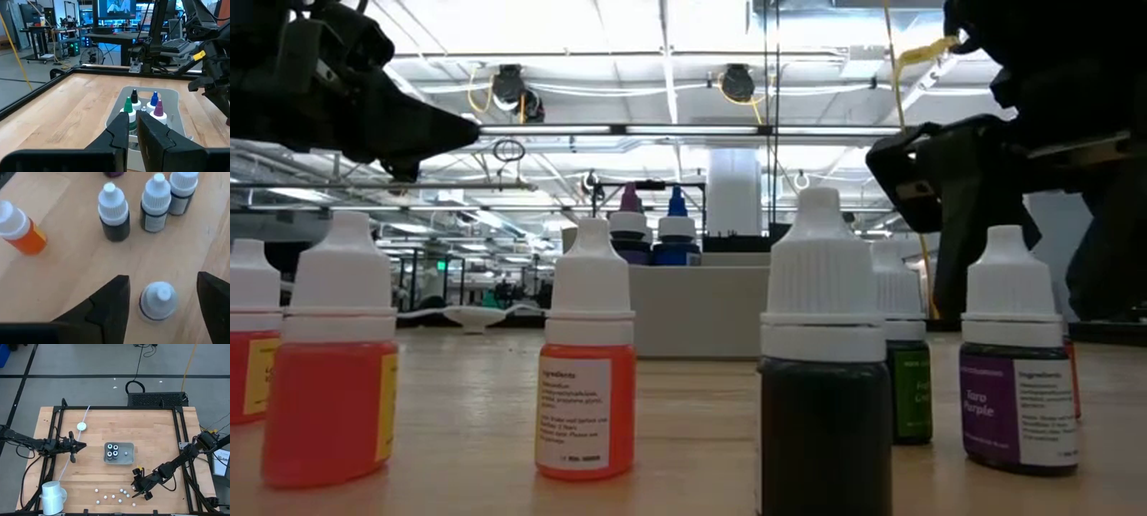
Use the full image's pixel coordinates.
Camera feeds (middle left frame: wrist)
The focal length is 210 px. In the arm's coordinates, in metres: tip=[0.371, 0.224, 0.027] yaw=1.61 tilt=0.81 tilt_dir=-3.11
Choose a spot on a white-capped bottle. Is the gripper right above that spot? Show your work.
White-capped bottle: at (158, 301)
Going straight down, the gripper lands at: (163, 279)
Gap right in the image ≈ -0.005 m
Gap up in the image ≈ -0.013 m
Image right, in the arm's axes = (cos(yaw), sin(yaw)) = (cos(1.61), sin(1.61)) = (-0.039, 0.999)
Image up, in the arm's axes = (-sin(yaw), cos(yaw)) = (-0.999, -0.039)
Move = gap right × image right + gap up × image up = -0.005 × (-0.039, 0.999) + (-0.013) × (-0.999, -0.039) = (0.013, -0.004) m
Goal = tip + move = (0.371, 0.224) + (0.013, -0.004) = (0.384, 0.220) m
Length of the move = √(0.013² + (-0.004)²) = 0.014 m
Lined up (within 0.02 m)? 0.014 < 0.02, so yes
